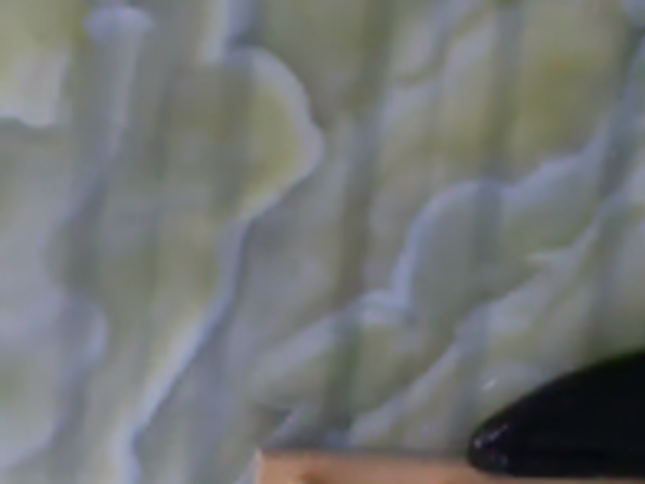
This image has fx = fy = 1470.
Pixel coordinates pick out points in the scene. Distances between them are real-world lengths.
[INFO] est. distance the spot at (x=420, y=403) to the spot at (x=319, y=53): 0.110 m
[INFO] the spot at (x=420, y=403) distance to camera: 0.451 m
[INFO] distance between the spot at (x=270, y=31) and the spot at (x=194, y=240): 0.065 m
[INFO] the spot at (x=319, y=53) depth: 0.440 m
